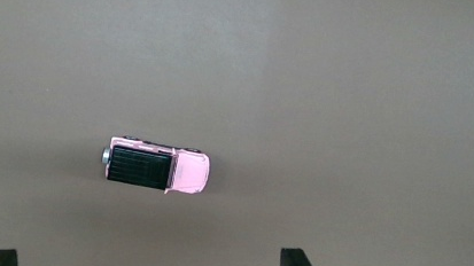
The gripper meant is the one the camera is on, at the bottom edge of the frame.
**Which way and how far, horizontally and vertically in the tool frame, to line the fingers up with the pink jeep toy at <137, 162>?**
3.8 cm to the left / 5.4 cm down.

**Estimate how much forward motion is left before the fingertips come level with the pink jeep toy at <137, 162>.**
35.4 cm.

